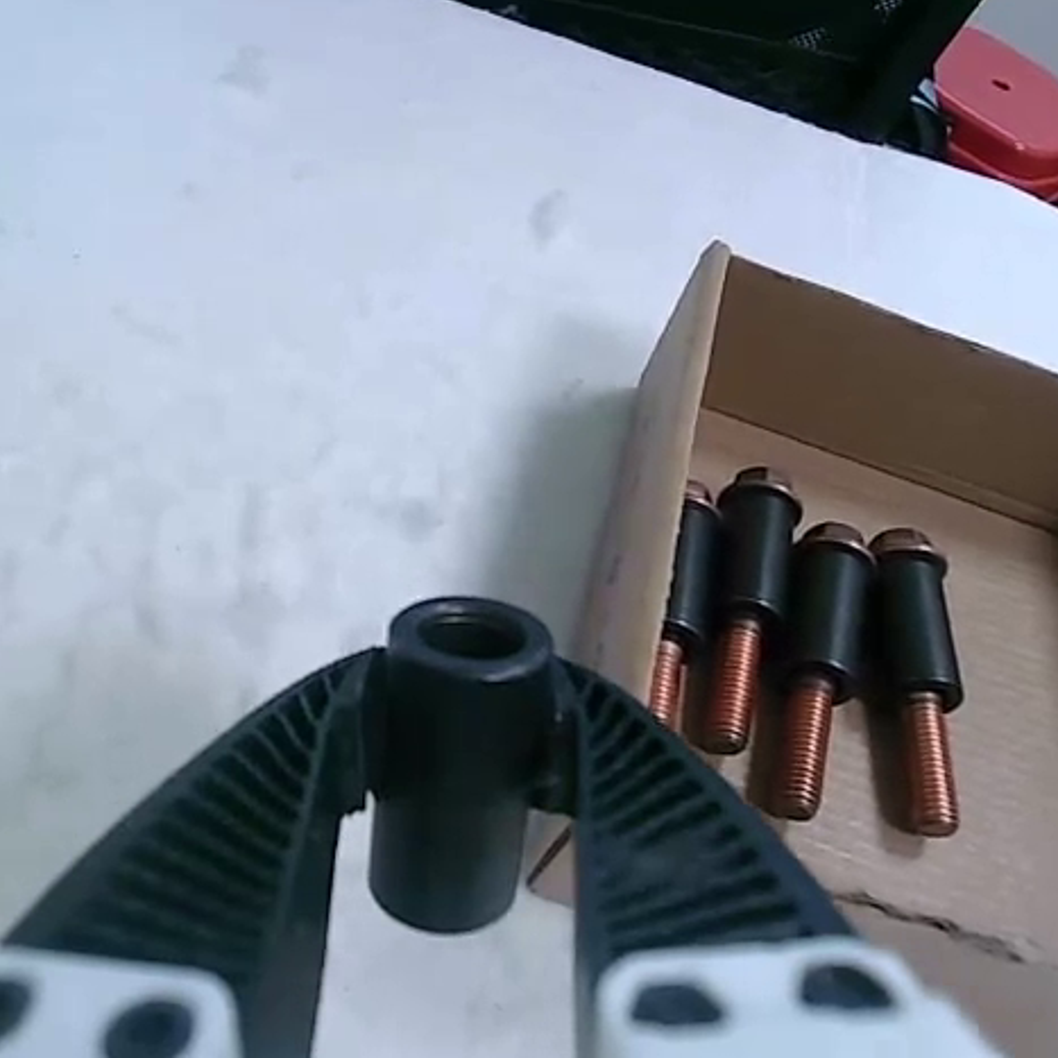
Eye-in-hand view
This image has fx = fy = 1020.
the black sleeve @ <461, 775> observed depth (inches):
5
